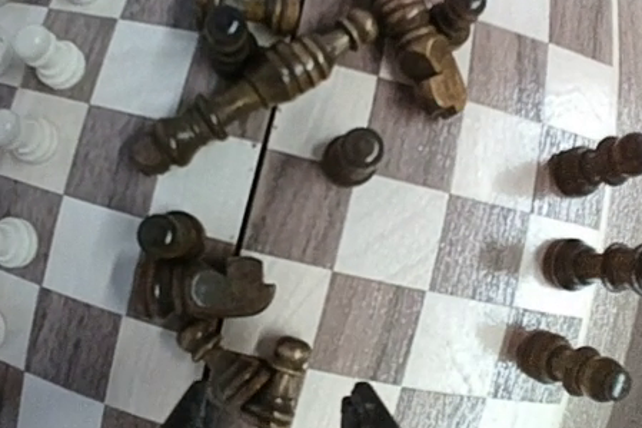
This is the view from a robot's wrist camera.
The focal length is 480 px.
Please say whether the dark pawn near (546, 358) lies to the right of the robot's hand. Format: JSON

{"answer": true}

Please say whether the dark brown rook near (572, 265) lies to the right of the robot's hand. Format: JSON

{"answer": true}

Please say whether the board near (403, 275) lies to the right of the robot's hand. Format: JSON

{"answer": true}

